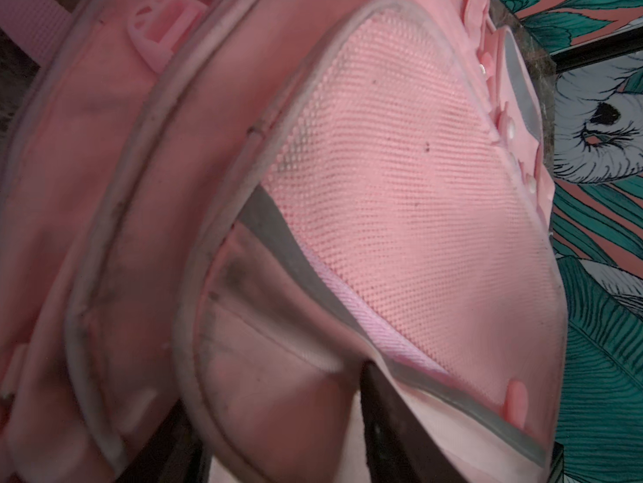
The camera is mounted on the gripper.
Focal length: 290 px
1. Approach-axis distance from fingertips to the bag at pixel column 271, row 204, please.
9 mm
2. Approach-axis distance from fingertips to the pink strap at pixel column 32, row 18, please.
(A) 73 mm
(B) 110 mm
(A)
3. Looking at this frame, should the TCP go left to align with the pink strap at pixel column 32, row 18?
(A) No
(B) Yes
(B)
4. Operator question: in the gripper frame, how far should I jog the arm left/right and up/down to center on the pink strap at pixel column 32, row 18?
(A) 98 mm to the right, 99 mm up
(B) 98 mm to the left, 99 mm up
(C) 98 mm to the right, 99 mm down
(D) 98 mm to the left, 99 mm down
(B)
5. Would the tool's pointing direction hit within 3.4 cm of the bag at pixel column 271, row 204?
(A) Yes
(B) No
(B)
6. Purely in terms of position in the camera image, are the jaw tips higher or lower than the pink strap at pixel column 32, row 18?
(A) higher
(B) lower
(B)
